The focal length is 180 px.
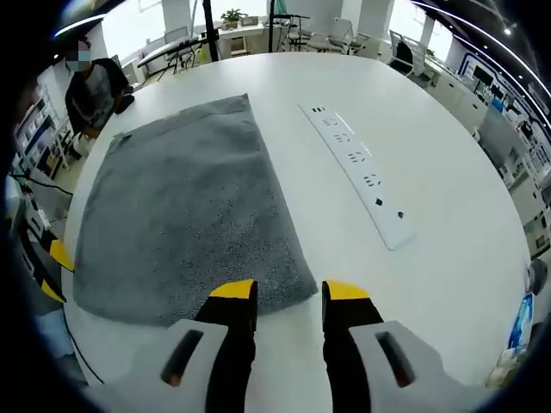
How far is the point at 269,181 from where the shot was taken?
21.2 cm

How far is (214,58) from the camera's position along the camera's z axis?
642mm

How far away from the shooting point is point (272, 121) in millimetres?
277

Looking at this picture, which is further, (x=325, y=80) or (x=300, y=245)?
(x=325, y=80)

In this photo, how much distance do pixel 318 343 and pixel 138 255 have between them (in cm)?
21.7

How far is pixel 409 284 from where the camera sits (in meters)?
0.15

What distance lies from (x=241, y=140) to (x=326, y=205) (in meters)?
0.15

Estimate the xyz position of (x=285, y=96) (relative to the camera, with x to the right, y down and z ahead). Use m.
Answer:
(0.004, -0.207, 0.325)

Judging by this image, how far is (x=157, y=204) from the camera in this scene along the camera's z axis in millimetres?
194

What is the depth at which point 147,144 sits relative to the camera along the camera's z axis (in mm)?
259

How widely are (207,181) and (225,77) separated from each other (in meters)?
0.36

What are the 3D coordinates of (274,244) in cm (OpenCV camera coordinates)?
(-0.9, 4.4, 17.4)

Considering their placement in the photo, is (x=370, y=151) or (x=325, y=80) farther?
(x=325, y=80)

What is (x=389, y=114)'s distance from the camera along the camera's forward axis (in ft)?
1.03

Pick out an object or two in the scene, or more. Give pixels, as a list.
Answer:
- table (447,154)

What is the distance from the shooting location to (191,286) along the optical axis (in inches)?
5.81

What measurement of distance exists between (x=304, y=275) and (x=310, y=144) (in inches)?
6.89

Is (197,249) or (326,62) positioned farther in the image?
(326,62)
